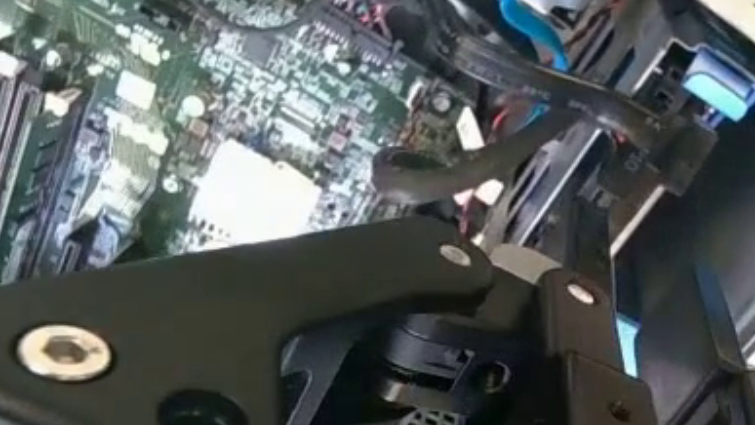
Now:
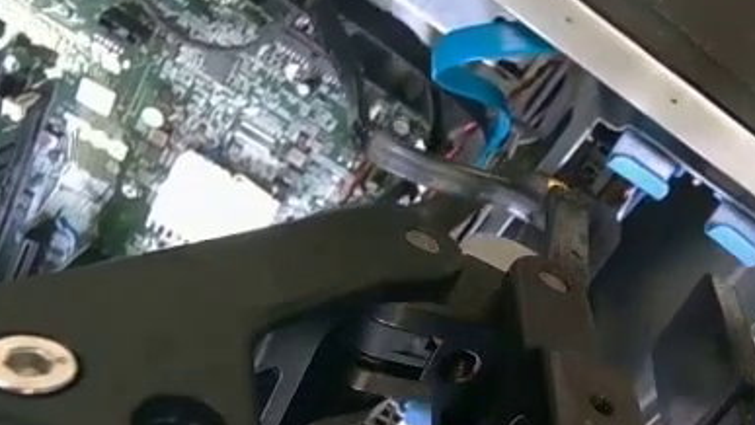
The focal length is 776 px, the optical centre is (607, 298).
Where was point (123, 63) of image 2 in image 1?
[163, 53]
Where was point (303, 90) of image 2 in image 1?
[343, 70]
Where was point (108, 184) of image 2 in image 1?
[148, 180]
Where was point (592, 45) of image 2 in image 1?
out of view
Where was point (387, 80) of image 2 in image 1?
[426, 58]
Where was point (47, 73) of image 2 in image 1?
[88, 69]
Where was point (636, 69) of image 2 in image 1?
out of view
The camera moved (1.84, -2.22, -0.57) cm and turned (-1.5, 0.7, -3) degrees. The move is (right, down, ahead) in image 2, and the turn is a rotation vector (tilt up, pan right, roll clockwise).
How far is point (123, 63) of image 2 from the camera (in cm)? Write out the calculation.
Match in image 1: (163, 53)
Lens distortion: small
Corrected for the turn = (163, 53) rotated by (1.5, -0.7, 3) degrees = (160, 5)
Disparity in y = 5 − 63 = -58 px
Pixels from centre = 5 − 298 = -293 px
Depth = (focal length × move down − pixels from centre × move ahead) / disparity = (776 × (-2.22) − (-293) × (-0.57)) / (-58) = (-1722.72 − 167.01) / (-58) = -1889.73 / (-58) = 32.6 cm
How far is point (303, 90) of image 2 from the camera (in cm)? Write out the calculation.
Match in image 1: (343, 70)
Lens distortion: small
Corrected for the turn = (343, 70) rotated by (1.5, -0.7, 3) degrees = (343, 33)
Disparity in y = 33 − 90 = -57 px
Pixels from centre = 33 − 298 = -265 px
Depth = (focal length × move down − pixels from centre × move ahead) / disparity = (776 × (-2.22) − (-265) × (-0.57)) / (-57) = (-1722.72 − 151.05) / (-57) = -1873.77 / (-57) = 32.9 cm
